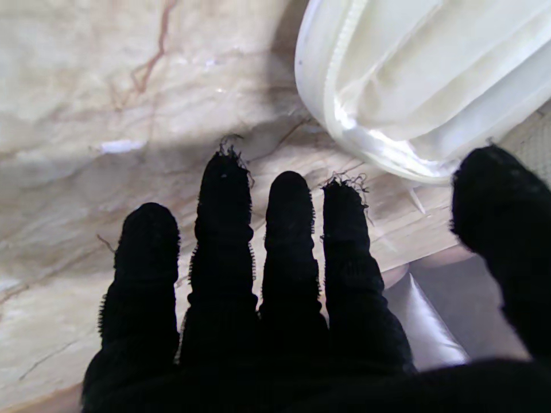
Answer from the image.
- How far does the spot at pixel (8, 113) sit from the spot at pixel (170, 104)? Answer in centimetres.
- 4.1 centimetres.
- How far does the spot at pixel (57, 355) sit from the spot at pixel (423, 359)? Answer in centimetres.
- 42.2 centimetres.
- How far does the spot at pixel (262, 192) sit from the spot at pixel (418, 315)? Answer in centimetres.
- 41.2 centimetres.
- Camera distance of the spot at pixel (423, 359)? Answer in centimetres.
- 42.3 centimetres.
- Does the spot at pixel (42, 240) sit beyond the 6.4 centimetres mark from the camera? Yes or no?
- Yes.
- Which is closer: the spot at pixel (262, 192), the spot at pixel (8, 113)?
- The spot at pixel (8, 113).
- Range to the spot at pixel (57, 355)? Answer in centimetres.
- 24.8 centimetres.
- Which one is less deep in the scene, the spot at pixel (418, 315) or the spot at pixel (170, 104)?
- The spot at pixel (170, 104).
